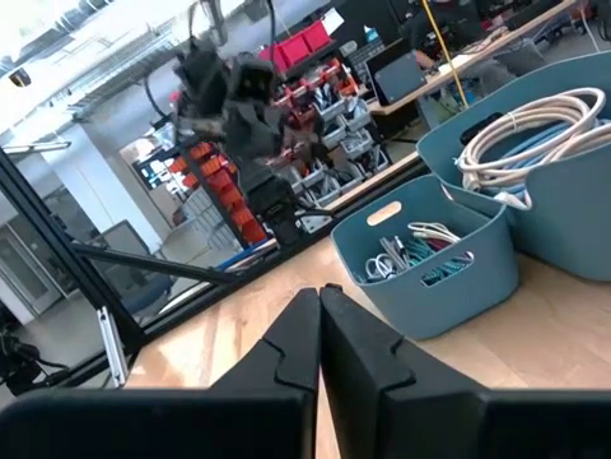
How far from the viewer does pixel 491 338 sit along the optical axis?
0.34 m

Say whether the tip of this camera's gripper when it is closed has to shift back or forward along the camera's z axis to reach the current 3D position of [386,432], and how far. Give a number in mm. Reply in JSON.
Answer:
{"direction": "back", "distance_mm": 51}

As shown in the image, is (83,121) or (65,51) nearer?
(65,51)

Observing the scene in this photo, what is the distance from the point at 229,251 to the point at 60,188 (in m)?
2.85

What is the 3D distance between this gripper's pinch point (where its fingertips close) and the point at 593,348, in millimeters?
269

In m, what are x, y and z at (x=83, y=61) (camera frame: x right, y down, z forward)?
(-2.142, -1.612, 3.799)

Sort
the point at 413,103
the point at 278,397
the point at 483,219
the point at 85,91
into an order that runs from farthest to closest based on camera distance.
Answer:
the point at 85,91
the point at 413,103
the point at 483,219
the point at 278,397

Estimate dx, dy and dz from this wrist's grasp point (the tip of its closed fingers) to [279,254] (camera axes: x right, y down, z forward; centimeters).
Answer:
(-5.4, 2.7, 66.5)

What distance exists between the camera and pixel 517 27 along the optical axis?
2.45m

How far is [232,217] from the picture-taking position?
2906mm

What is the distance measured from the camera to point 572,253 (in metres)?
0.33

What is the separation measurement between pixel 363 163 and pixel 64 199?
3.81 m

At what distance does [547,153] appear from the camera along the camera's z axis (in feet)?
1.32

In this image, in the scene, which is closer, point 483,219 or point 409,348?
point 409,348

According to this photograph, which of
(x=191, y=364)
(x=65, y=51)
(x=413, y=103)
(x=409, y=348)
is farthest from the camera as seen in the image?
(x=65, y=51)

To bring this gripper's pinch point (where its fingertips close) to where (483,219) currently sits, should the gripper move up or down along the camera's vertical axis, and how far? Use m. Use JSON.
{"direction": "up", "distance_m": 0.029}

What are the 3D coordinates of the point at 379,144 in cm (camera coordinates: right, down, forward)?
(42.9, -49.7, 245.9)

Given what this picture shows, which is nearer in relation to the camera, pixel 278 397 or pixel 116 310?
pixel 278 397

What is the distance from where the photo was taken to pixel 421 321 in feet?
1.18

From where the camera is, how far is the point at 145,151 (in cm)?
465.7

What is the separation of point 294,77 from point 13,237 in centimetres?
403.9

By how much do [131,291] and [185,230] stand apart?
1484 mm

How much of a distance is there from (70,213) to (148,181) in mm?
981

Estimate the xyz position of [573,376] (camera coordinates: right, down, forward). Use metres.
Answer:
(0.173, 0.096, 0.277)

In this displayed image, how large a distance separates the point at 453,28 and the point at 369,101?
835 millimetres

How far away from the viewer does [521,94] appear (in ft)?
1.69

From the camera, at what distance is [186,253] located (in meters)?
4.71
